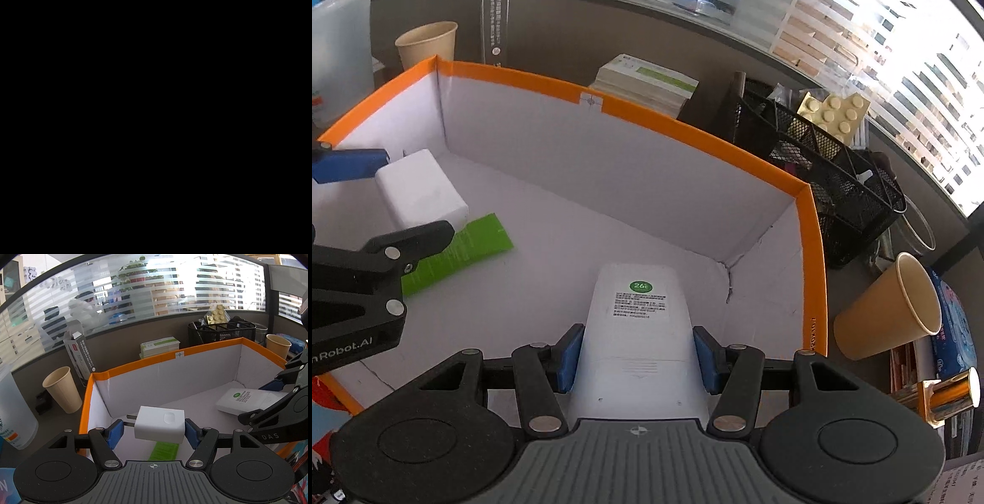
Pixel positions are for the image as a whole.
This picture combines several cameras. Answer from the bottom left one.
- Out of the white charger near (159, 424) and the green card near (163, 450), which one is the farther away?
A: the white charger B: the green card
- B: the green card
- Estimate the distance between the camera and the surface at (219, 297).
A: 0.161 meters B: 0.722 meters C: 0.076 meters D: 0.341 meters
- D: 0.341 meters
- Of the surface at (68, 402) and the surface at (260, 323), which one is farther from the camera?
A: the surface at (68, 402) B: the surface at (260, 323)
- B: the surface at (260, 323)
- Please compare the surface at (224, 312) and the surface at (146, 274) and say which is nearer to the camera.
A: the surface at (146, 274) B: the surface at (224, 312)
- A: the surface at (146, 274)
